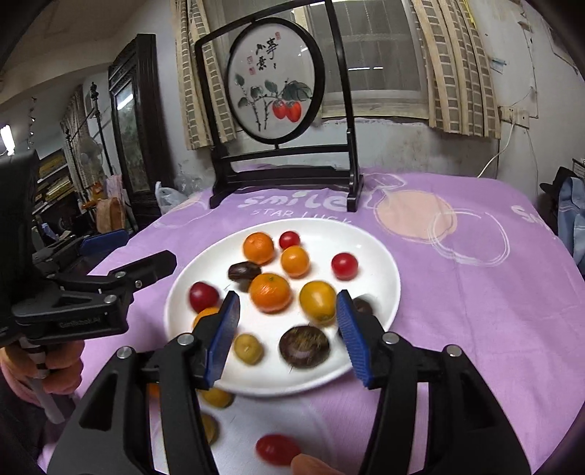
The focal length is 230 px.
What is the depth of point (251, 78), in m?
0.41
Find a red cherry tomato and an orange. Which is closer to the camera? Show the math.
Red cherry tomato: at (344, 264), depth: about 23.9 cm
Orange: at (269, 291), depth: about 21.6 cm
Depths: 21.6 < 23.9
Closer: orange
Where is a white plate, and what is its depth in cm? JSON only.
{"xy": [324, 238], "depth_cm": 30.7}
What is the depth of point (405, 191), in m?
0.41
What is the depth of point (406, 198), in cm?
38.5
